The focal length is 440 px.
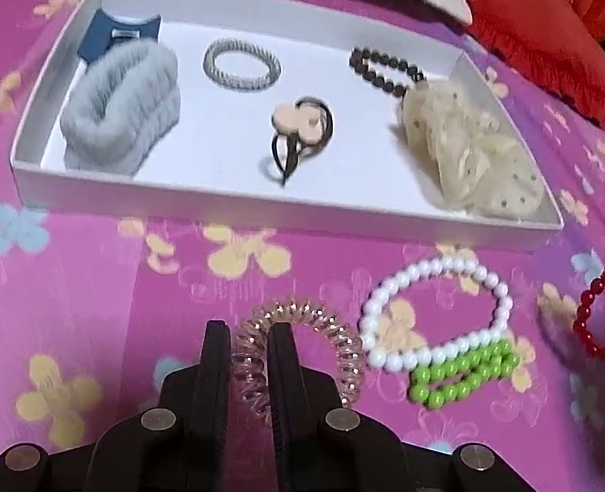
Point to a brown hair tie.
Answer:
(301, 134)

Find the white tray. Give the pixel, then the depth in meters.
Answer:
(251, 198), 0.202 meters

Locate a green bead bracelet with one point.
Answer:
(465,373)

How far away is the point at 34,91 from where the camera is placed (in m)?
0.190

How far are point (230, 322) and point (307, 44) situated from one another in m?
0.260

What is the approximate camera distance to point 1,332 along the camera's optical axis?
0.155 metres

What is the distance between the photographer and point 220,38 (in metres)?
0.318

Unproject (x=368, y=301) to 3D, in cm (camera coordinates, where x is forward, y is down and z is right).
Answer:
(21.7, 2.8, 3.3)

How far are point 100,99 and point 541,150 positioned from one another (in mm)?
390

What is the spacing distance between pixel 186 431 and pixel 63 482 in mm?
26

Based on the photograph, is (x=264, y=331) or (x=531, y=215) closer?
(x=264, y=331)

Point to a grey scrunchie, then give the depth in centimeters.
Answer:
[123, 109], 18.8 centimeters

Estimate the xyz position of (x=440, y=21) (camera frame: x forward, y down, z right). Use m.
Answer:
(0.478, -0.274, 0.179)

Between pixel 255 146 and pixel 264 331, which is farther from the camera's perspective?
pixel 255 146

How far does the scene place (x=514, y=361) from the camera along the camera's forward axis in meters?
0.226

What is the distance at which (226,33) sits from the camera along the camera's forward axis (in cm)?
32.5

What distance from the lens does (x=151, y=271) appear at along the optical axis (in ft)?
0.644

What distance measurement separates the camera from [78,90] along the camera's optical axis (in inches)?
7.23

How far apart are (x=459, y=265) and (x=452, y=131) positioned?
9.0cm

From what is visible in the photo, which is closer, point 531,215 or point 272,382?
point 272,382

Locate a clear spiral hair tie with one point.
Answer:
(323, 341)

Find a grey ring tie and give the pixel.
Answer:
(242, 64)

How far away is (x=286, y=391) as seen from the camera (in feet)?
0.297
